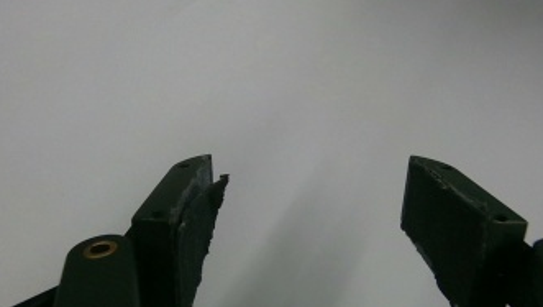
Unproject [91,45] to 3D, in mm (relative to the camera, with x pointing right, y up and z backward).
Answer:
(-125, 75, -251)

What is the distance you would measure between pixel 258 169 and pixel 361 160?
62 mm

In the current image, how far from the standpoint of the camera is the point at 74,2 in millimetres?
274

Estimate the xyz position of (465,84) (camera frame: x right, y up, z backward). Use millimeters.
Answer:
(141, 50, -256)

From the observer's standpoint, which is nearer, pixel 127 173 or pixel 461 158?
pixel 127 173

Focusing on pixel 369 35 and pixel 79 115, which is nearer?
pixel 79 115

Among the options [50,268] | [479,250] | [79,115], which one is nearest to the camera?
[479,250]

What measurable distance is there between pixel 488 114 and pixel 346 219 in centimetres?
13.5

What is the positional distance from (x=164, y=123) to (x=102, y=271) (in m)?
0.16

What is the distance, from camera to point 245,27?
0.27 metres

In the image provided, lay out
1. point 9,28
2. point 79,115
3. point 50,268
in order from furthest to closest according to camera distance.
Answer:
point 9,28, point 79,115, point 50,268

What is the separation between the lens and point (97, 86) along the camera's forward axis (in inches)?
9.05

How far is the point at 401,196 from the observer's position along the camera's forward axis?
20.0 cm

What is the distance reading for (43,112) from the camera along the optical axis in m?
0.22

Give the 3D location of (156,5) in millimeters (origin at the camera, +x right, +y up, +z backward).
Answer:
(-89, 114, -279)

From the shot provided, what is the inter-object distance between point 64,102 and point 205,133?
0.09 m

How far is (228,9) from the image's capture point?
28.3 cm

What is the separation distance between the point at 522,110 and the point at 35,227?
0.31m

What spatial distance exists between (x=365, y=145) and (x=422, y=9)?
163 millimetres

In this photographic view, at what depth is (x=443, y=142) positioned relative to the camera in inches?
8.83

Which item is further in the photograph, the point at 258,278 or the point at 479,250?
the point at 258,278

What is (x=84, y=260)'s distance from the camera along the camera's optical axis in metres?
0.06

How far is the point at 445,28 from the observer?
0.953 ft
